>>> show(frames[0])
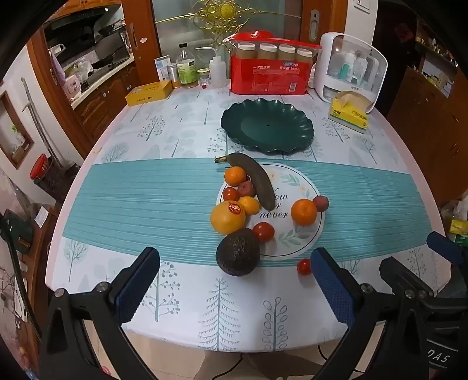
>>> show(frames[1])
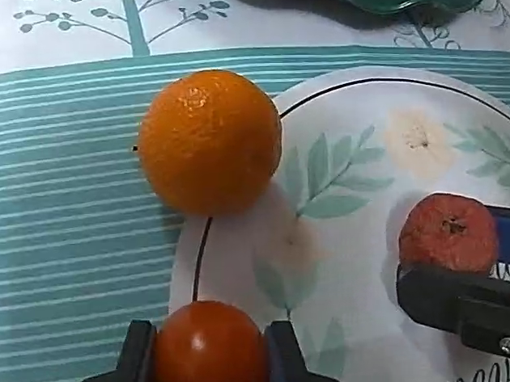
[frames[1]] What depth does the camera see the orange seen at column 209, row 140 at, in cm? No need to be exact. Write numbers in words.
twelve centimetres

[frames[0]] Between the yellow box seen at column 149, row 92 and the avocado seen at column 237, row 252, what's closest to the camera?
the avocado

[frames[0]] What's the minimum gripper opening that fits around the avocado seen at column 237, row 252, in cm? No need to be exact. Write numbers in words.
six centimetres

